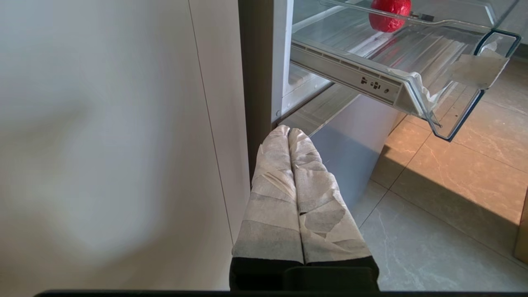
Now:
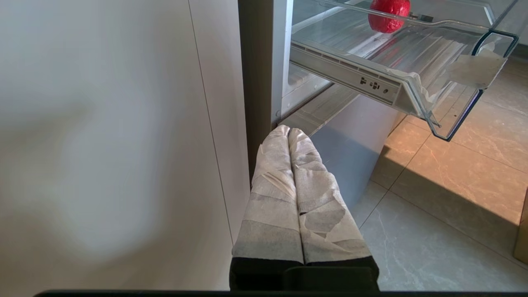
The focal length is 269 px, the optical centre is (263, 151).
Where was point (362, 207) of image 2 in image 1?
[362, 207]
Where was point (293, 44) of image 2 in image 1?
[293, 44]
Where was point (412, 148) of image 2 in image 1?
[412, 147]
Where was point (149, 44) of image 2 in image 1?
[149, 44]
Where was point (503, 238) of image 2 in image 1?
[503, 237]
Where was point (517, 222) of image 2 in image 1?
[517, 222]
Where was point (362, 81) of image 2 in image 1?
[363, 81]
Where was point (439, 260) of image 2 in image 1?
[439, 260]
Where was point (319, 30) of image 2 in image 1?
[319, 29]
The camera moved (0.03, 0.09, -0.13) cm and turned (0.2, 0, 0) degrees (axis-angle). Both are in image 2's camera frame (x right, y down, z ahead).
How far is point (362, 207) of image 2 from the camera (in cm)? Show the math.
Match in image 1: (362, 207)
Lens distortion: small
With the camera's turn undone = (362, 207) rotated by (-0.2, 0, 0) degrees = (362, 208)
Shift in y = 208 - 207 = 1 px, too small to triangulate
Depth by eye ≈ 120.1 cm
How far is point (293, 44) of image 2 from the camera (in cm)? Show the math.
Match in image 1: (293, 44)
Lens distortion: small
With the camera's turn undone = (293, 44) rotated by (-0.2, 0, 0) degrees = (293, 45)
Shift in y = 45 - 44 = 1 px, too small to triangulate
Depth by eye ≈ 39.5 cm
